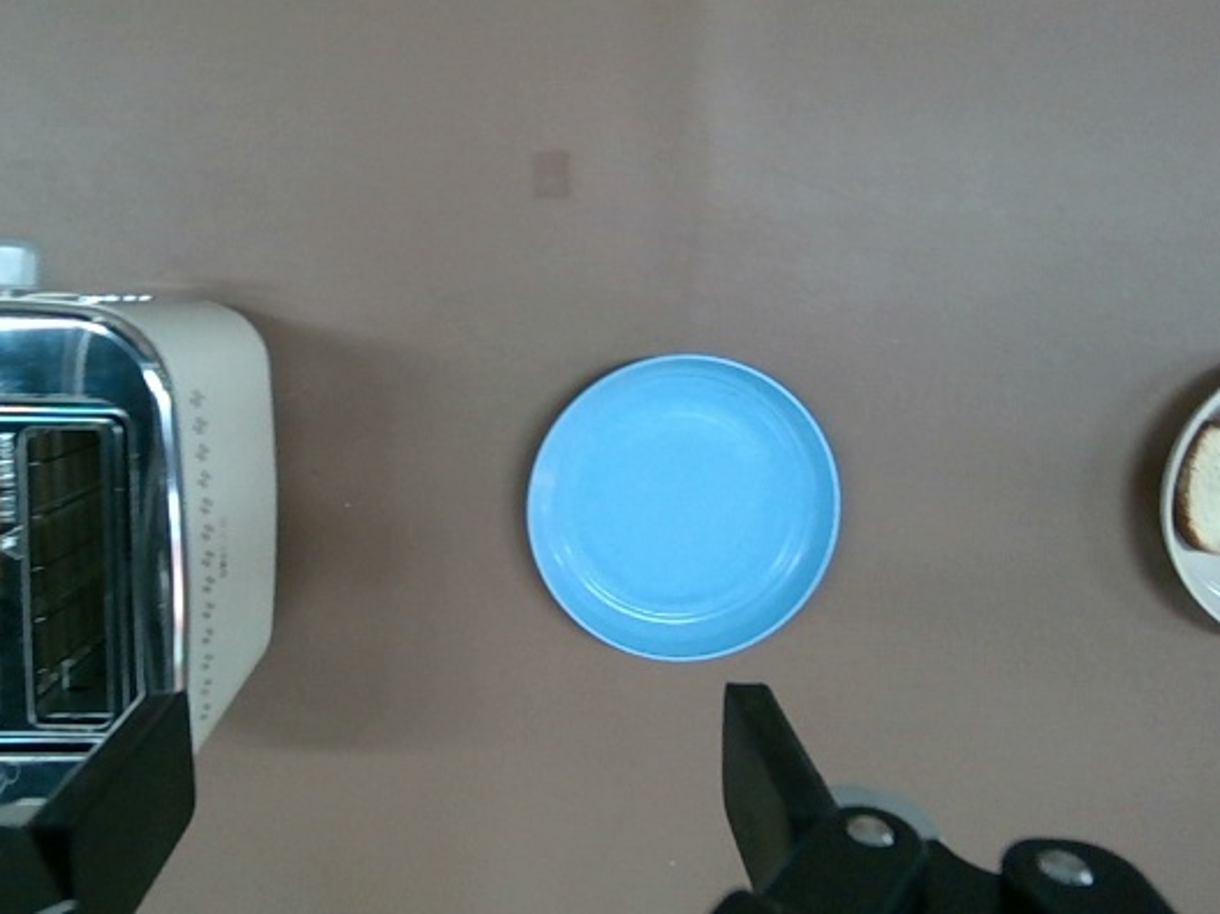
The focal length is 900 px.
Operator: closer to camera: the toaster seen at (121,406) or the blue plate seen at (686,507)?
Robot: That would be the toaster.
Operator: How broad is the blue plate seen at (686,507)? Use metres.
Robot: Around 0.198 metres, I'd say.
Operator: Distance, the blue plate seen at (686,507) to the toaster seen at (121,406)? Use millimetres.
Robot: About 348 millimetres.
